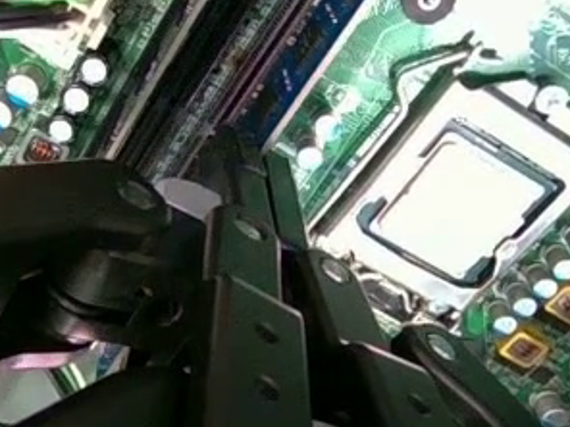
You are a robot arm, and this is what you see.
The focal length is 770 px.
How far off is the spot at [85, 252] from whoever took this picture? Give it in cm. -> It's 10.8 cm away.
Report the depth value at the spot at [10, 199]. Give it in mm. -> It's 99 mm away.
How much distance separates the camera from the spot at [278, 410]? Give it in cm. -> The camera is 8.3 cm from the spot at [278, 410].
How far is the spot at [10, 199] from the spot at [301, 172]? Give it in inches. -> Just about 4.2 in.
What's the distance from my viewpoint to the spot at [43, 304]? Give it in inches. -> About 4.3 in.
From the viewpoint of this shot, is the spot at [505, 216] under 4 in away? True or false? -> False
